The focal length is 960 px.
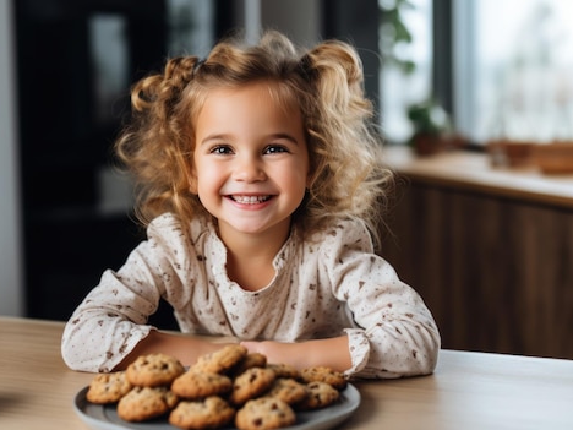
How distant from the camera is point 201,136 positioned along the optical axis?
1.39m

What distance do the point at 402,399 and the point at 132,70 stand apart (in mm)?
2762

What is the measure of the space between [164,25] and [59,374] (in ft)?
8.98

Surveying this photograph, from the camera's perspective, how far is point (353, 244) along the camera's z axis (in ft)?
4.77

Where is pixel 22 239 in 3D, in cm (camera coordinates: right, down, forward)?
(-90, 8, 325)

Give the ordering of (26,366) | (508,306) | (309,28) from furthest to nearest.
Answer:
(309,28) → (508,306) → (26,366)

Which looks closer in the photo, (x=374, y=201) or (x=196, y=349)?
(x=196, y=349)

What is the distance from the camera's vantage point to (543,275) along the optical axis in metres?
2.96

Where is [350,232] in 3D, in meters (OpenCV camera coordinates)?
(0.10, 0.03, 1.45)

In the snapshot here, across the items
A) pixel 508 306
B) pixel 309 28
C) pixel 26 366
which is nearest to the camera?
pixel 26 366

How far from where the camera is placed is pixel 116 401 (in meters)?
0.99

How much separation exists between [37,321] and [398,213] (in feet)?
8.33

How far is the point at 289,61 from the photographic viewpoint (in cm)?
146

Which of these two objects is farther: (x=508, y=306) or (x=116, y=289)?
(x=508, y=306)

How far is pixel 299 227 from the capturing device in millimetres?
1482

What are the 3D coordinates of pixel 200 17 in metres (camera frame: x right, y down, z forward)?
(-0.35, -0.80, 3.91)

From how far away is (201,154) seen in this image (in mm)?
1383

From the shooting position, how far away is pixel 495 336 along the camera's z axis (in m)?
3.24

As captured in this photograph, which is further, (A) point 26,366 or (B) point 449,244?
(B) point 449,244

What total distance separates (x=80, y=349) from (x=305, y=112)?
0.49 meters

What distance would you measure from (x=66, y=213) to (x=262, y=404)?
2.64 metres

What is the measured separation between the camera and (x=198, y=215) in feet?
4.99

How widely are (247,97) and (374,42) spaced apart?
3.02m
